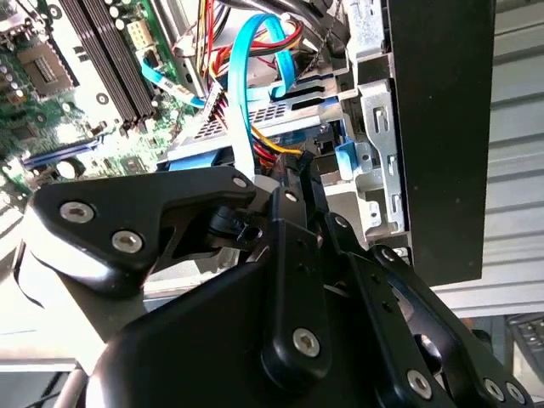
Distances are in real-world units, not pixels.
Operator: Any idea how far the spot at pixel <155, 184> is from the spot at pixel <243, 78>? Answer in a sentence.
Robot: The actual distance between the spot at pixel <155, 184> and the spot at pixel <243, 78> is close to 8.1 centimetres.
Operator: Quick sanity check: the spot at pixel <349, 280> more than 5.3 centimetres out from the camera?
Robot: Yes
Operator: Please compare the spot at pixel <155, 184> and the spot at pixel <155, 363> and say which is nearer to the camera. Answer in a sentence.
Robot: Measured from the camera, the closer of the spot at pixel <155, 184> and the spot at pixel <155, 363> is the spot at pixel <155, 363>.
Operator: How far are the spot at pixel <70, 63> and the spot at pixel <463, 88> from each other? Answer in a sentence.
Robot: A string stretched from the spot at pixel <70, 63> to the spot at pixel <463, 88> would measure 32.1 centimetres.
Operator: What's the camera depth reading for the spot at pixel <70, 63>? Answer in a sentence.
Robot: Relative to the camera, the spot at pixel <70, 63> sits at a depth of 30.3 centimetres.
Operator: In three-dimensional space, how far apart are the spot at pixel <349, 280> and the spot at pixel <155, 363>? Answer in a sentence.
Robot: The segment joining the spot at pixel <349, 280> and the spot at pixel <155, 363> has a length of 5.8 centimetres.
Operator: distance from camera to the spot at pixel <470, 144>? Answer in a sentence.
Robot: The estimated depth of the spot at pixel <470, 144> from the camera is 14.4 centimetres.
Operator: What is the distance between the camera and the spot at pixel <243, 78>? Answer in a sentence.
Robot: The spot at pixel <243, 78> appears at a camera distance of 15.0 centimetres.
